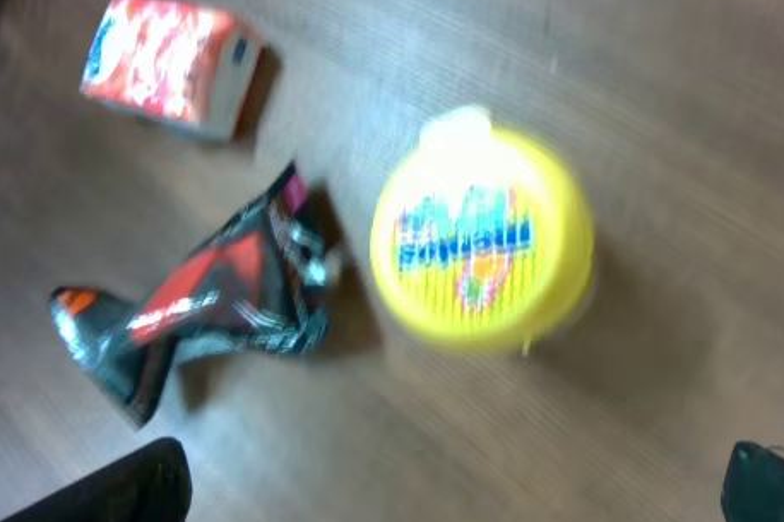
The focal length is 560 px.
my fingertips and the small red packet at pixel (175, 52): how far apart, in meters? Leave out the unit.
0.229
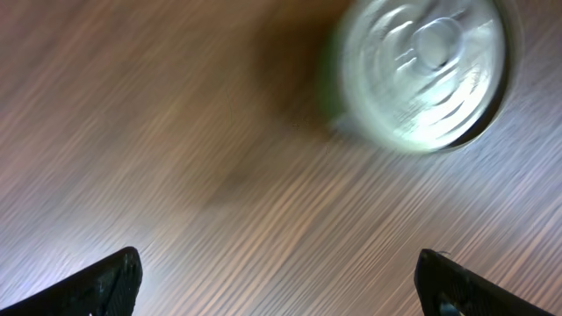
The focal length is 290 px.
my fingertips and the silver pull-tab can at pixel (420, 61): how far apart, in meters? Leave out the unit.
0.098
